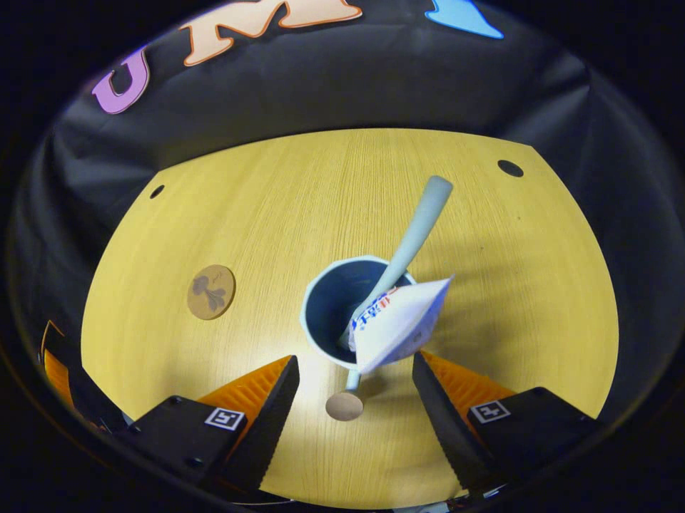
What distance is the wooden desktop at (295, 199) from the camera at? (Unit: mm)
341 mm from the camera.
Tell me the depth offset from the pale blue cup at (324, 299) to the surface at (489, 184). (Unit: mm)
148 mm, approximately.
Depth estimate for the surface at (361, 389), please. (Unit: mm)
It's about 187 mm away.
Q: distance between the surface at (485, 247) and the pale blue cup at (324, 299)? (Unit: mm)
218 mm or so.
